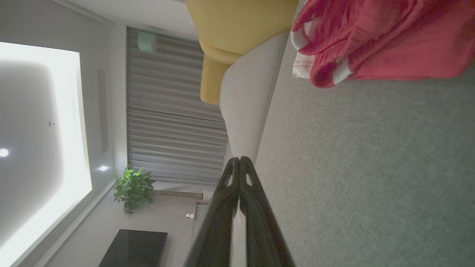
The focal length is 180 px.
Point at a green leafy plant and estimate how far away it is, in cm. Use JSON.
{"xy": [132, 185], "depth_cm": 318.4}
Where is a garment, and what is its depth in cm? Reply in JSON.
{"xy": [363, 39], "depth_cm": 9.9}
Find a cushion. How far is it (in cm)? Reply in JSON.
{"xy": [253, 89], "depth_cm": 62.8}
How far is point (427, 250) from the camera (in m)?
0.096
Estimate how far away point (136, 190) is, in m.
3.224
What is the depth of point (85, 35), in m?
2.475
